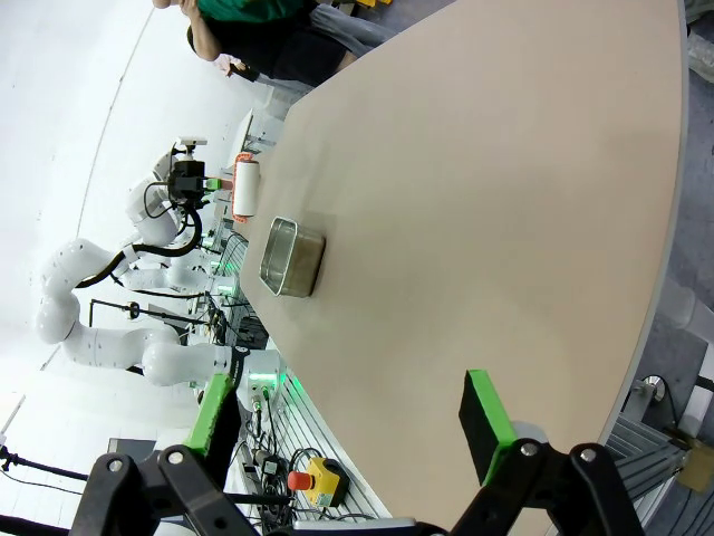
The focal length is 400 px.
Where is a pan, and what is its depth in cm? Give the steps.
Position in the image: (293, 258)
Endpoints: (282, 295), (301, 225)
Apparent size = sqrt((301 - 282)^2 + (295 - 225)^2) = 73 px
Real size ≈ 11.5 cm
Depth = focal length * real size / apparent size = 400 * 11.5 / 73 = 63.0 cm
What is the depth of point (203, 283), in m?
2.31
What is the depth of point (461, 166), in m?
0.38
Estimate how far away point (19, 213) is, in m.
3.48
